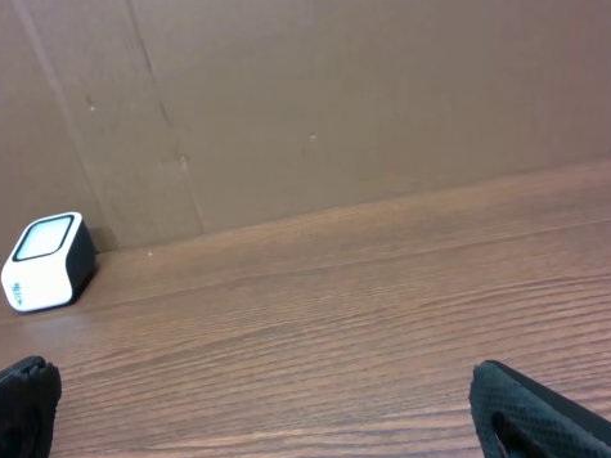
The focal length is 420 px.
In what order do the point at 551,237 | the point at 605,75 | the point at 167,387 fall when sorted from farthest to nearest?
the point at 605,75 → the point at 551,237 → the point at 167,387

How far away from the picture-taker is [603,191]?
0.536 m

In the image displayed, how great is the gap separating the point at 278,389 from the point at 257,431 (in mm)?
41

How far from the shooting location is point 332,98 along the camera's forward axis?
1.886 feet

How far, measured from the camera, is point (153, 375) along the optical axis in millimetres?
380

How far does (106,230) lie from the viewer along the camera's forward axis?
0.648 m

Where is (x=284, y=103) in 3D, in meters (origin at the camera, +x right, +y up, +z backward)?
(-0.029, 0.173, -0.575)

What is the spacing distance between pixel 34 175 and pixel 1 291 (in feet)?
0.610

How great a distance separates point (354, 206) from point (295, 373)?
334 mm

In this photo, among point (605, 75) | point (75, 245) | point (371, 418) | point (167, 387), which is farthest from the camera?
point (605, 75)

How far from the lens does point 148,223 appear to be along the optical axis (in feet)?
2.115

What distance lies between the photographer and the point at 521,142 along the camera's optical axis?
2.019ft

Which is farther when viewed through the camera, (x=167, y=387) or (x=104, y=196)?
(x=104, y=196)

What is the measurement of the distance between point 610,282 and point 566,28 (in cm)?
35.0

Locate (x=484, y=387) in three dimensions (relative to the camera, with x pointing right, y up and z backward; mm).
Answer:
(39, -35, -94)

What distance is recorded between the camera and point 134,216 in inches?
25.13

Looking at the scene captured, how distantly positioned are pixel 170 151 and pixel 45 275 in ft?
0.778

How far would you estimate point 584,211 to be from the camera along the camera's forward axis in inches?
19.74

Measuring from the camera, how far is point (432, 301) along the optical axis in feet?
1.333

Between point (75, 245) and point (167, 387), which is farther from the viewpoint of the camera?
point (75, 245)

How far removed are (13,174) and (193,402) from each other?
1.620 ft

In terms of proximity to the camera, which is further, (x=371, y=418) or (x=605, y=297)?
(x=605, y=297)

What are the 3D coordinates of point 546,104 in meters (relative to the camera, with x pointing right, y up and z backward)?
(0.328, 0.170, -0.594)
